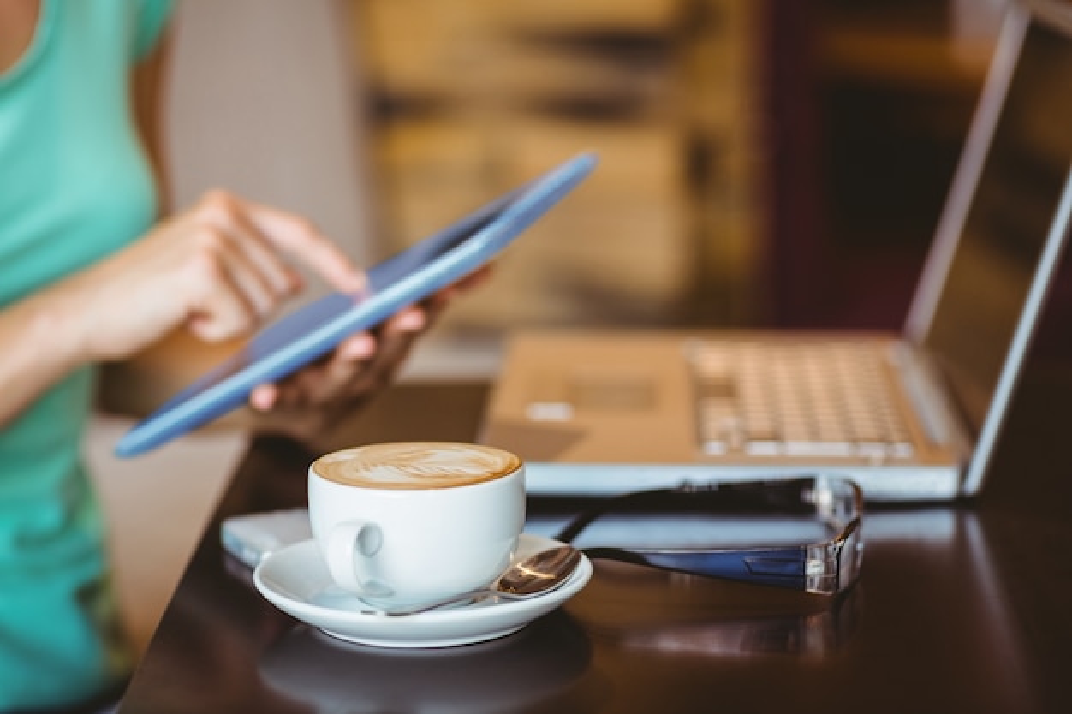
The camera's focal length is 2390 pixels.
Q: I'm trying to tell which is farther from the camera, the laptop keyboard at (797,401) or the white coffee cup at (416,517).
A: the laptop keyboard
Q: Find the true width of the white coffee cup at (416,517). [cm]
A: about 8.6 cm
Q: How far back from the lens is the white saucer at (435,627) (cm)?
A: about 96.9 cm
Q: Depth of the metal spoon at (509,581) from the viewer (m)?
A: about 1.015 m
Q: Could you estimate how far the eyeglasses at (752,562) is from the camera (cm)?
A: about 104.7 cm
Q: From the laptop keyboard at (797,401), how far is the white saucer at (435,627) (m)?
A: about 0.444 m
